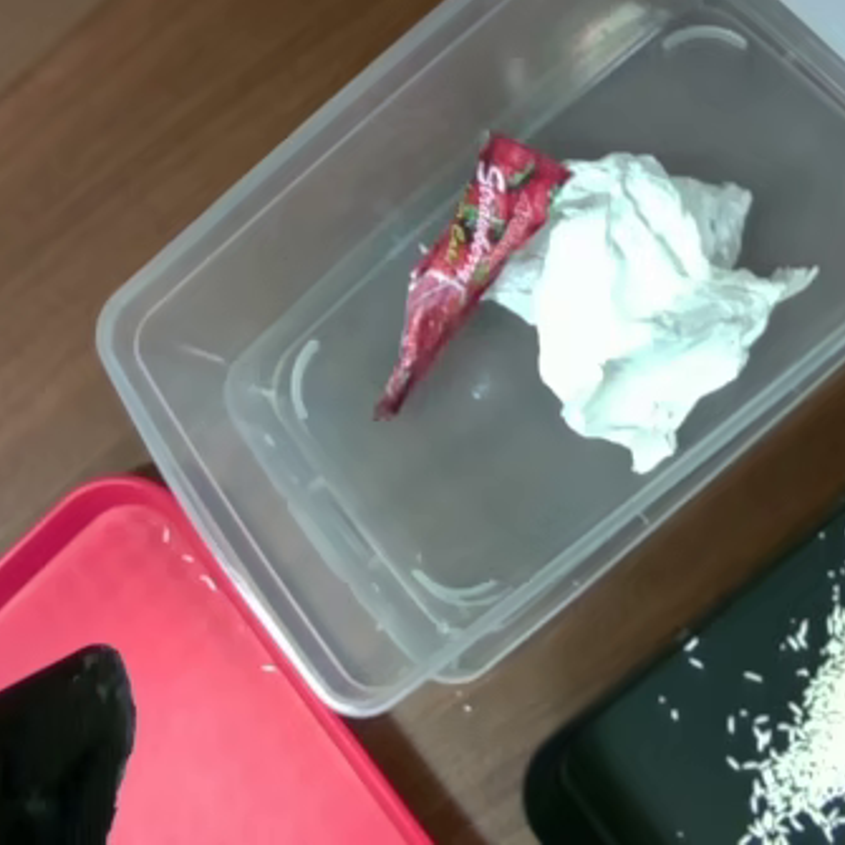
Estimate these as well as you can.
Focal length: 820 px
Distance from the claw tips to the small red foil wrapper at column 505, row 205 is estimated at 28 cm.
